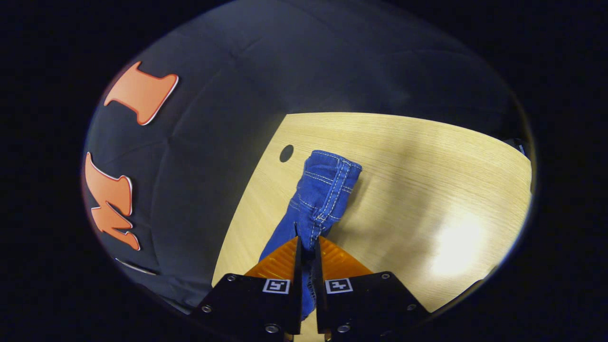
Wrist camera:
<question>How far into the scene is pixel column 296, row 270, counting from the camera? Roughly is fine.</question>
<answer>3 inches</answer>
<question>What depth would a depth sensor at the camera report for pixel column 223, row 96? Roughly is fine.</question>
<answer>12 inches</answer>
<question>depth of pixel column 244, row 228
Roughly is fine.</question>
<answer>15 inches</answer>
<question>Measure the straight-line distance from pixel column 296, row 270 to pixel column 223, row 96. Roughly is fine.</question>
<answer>17 inches</answer>
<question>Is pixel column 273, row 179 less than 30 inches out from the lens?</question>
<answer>Yes</answer>
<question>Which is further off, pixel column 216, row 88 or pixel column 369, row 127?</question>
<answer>Pixel column 216, row 88</answer>
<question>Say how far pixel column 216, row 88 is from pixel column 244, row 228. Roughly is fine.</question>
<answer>17 inches</answer>
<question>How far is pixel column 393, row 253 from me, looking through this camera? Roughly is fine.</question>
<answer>5 inches</answer>
